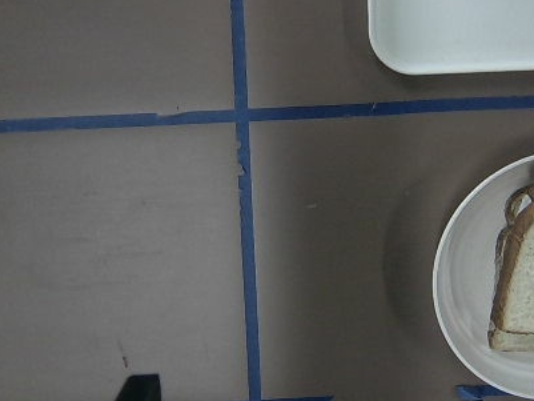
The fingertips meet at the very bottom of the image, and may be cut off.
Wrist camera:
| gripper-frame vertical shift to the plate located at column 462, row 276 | down by 5.7 cm |
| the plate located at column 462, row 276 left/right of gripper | right |
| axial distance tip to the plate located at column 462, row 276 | 30.6 cm |
